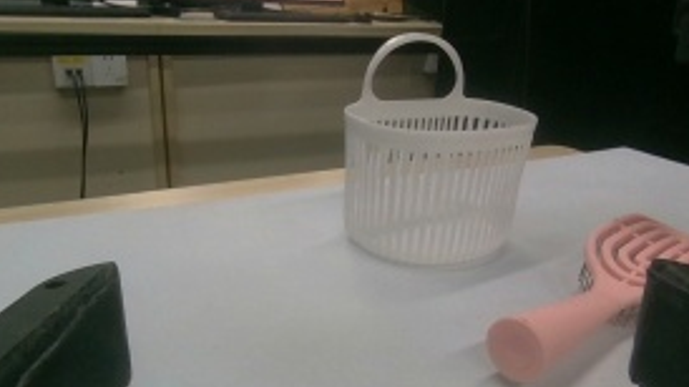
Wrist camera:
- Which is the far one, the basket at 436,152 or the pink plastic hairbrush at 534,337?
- the basket
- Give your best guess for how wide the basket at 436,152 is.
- 11.8 centimetres
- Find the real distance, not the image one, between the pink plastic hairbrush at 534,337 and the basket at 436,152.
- 13.2 centimetres
